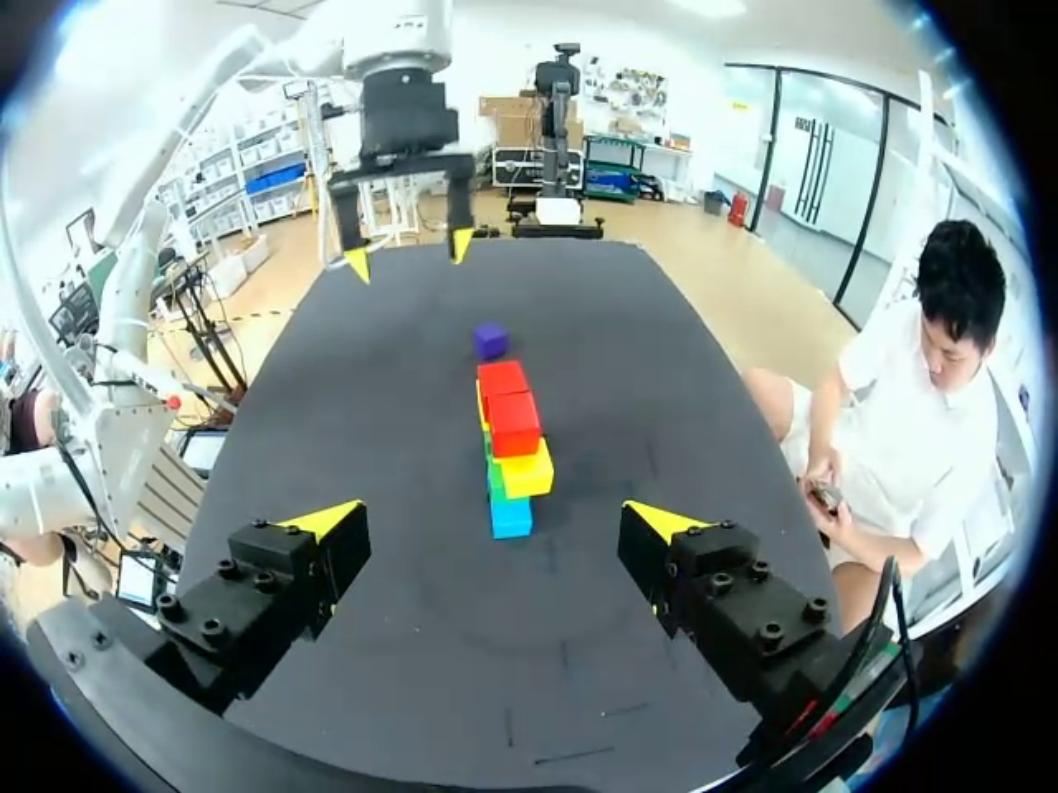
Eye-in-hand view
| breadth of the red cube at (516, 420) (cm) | 3.0 |
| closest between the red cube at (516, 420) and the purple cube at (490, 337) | red cube |
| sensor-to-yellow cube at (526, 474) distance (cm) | 22.1 |
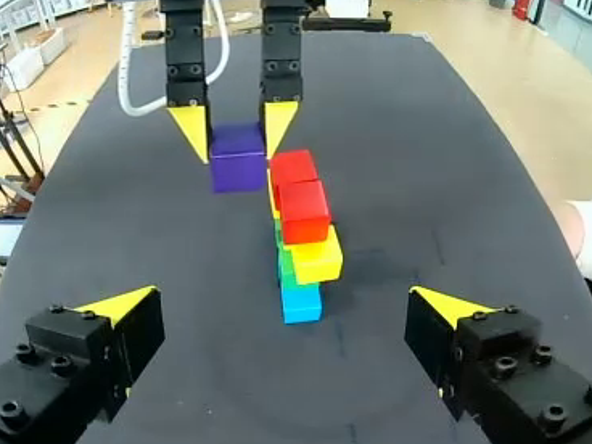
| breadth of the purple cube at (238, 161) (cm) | 3.0 |
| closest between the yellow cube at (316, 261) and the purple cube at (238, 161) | purple cube |
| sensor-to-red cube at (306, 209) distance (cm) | 21.4 |
